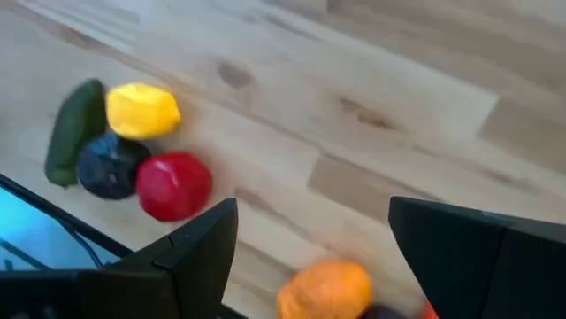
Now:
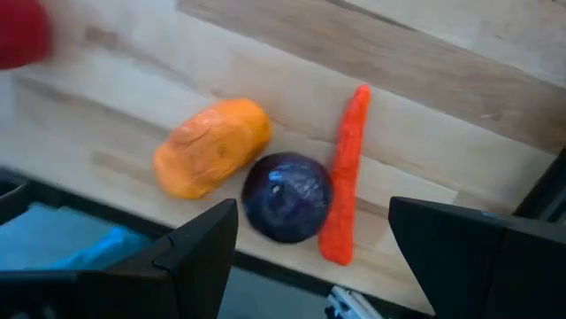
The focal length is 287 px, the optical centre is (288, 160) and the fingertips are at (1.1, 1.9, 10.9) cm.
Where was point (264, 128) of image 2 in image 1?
[369, 291]
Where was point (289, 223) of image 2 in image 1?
out of view
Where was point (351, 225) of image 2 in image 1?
out of view
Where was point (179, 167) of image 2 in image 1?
out of view
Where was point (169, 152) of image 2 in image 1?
[294, 306]
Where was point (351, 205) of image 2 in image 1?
out of view
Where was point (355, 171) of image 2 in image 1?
out of view
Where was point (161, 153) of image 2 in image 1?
[287, 303]
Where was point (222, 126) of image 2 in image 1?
[339, 296]
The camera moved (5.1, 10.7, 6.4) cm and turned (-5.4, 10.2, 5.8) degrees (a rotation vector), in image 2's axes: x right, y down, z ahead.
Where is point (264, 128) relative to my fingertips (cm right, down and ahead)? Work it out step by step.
Match in image 1: (369, 291)
Lens distortion: small
Corrected for the turn = (369, 291) rotated by (5.4, -10.2, -5.8) degrees = (325, 250)
Disparity in y = 250 - 128 = 122 px
Pixels from centre = 250 - 160 = 90 px
Depth = (focal length × move down - pixels from centre × move ahead) / disparity = (287 × 10.7 - 90 × 6.4) / 122 = (3070.9 - 576) / 122 = 2494.9 / 122 = 20.4 cm
Right of the camera = (x - centre x) × depth / focal length = (264 - 288) × 20.4 / 287 = -1.7 cm
Down from the camera = (y - centre y) × depth / focal length = (128 - 160) × 20.4 / 287 = -2.3 cm
From the fingertips = (right, down, depth) - fingertips = (-1.7, -2.3, 20.4) - (1.1, 1.9, 10.9) = (-2.8, -4.2, 9.5) cm
Is that point where the fingertips would close? no
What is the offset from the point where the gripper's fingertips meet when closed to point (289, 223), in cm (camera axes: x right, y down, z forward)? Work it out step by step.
Match in image 1: out of view, so can't triangulate
Depth by eye ≈ 19.7 cm
Right of the camera = (x - centre x) × depth / focal length = (289 - 288) × 19.7 / 287 = 0.1 cm
Down from the camera = (y - centre y) × depth / focal length = (223 - 160) × 19.7 / 287 = 4.3 cm
From the fingertips = (right, down, depth) - fingertips = (0.1, 4.3, 19.7) - (1.1, 1.9, 10.9) = (-1.0, 2.4, 8.8) cm
Is that point where the fingertips would close? no
